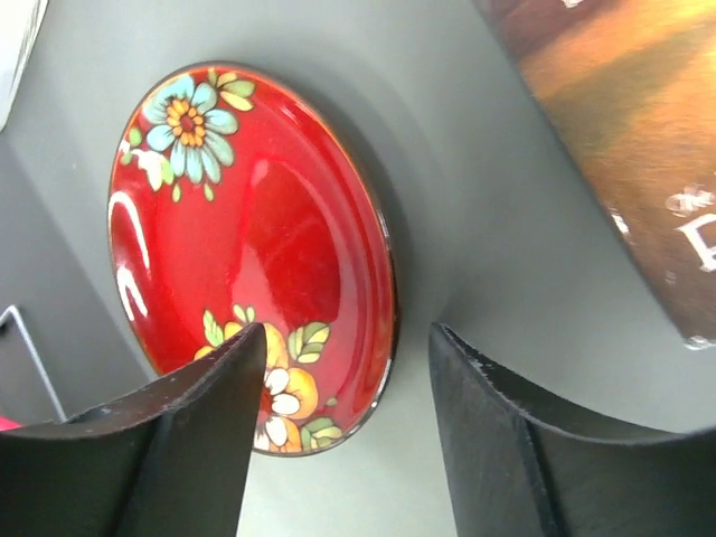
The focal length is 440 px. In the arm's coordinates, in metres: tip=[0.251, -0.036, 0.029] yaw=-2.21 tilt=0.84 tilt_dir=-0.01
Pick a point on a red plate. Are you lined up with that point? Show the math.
Red plate: at (244, 218)
Going straight down, the gripper lands at: (359, 325)
Error right in the image: about -0.055 m
Error up in the image: about 0.034 m
Image right, in the arm's axes = (cos(yaw), sin(yaw)) = (cos(-2.21), sin(-2.21)) = (-0.597, -0.803)
Image up, in the arm's axes = (-sin(yaw), cos(yaw)) = (0.803, -0.597)
Move = error right * image right + error up * image up = -0.055 * (-0.597, -0.803) + 0.034 * (0.803, -0.597) = (0.060, 0.024) m
New position = tip + move = (0.251, -0.036) + (0.060, 0.024) = (0.311, -0.012) m
Length of the move = sqrt(0.060^2 + 0.024^2) = 0.065 m
Lined up (within 0.02 m)? 0.065 >= 0.02, so no
